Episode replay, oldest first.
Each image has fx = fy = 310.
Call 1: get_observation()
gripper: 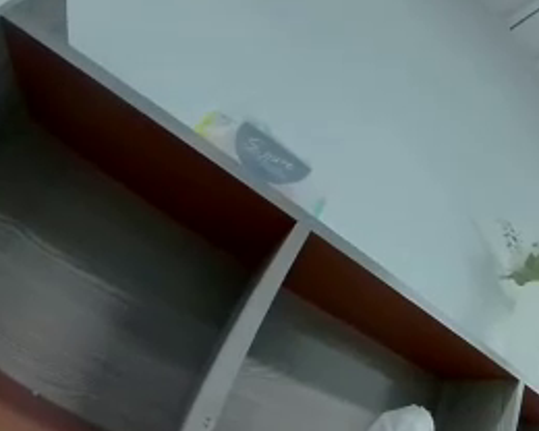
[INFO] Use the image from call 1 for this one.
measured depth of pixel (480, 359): 0.243 m
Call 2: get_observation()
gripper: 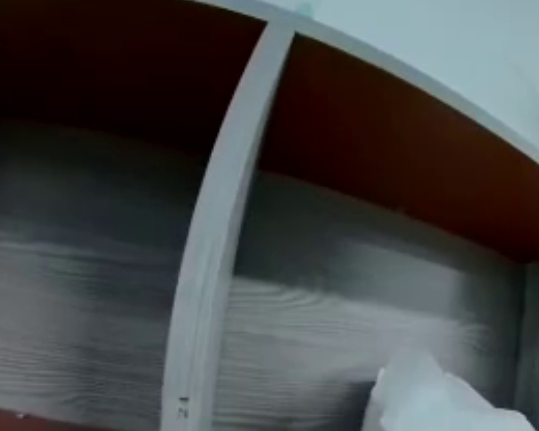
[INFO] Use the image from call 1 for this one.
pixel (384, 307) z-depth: 0.260 m
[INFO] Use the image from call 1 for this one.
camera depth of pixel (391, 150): 0.474 m
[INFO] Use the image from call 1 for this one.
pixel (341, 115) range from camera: 0.463 m
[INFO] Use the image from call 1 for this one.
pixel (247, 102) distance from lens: 0.415 m
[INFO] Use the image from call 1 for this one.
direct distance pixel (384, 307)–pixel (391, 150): 0.295 m
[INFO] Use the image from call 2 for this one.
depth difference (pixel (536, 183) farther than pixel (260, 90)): 0.031 m
